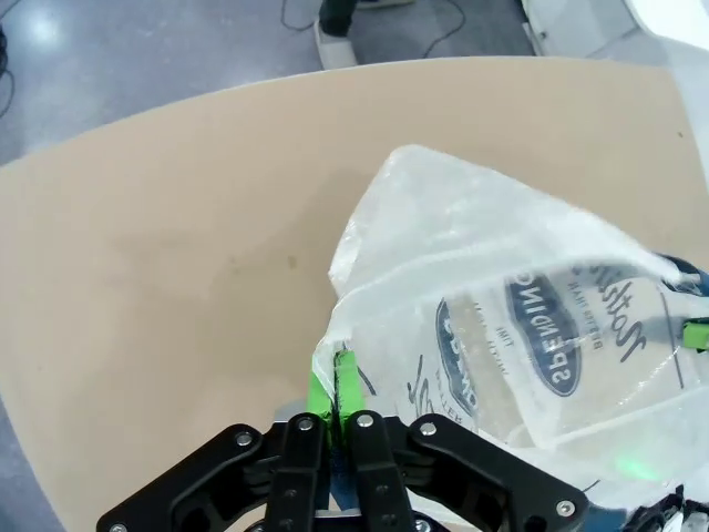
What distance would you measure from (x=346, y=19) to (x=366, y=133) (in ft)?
3.45

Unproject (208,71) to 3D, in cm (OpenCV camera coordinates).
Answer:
(-50.2, -69.2, 121.0)

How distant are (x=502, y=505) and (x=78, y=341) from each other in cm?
40.2

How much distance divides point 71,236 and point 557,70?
25.20 inches

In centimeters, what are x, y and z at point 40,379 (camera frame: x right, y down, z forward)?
(-32.9, 11.3, 31.9)

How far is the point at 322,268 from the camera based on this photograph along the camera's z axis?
39.2cm

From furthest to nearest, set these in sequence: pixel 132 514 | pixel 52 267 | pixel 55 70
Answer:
pixel 55 70, pixel 52 267, pixel 132 514

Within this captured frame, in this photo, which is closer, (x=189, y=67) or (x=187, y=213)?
(x=187, y=213)

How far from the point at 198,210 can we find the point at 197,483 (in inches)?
12.79

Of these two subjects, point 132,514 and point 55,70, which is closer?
point 132,514

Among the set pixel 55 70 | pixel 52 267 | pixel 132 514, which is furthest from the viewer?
pixel 55 70

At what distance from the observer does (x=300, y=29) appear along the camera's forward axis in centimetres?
127.6

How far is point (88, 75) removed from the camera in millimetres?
1113

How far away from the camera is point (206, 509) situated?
83 mm

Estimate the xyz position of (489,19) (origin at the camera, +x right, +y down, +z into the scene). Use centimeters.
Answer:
(59.9, -111.8, 146.6)

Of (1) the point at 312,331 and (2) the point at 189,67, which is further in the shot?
(2) the point at 189,67

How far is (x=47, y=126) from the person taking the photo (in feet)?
3.56

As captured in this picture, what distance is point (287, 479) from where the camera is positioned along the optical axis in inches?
3.22

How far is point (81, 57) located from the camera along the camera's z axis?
1102 mm

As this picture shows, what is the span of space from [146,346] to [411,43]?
146.2cm

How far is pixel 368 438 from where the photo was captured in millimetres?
97

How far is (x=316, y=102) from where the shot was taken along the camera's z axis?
394 millimetres

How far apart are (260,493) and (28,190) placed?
41.5cm
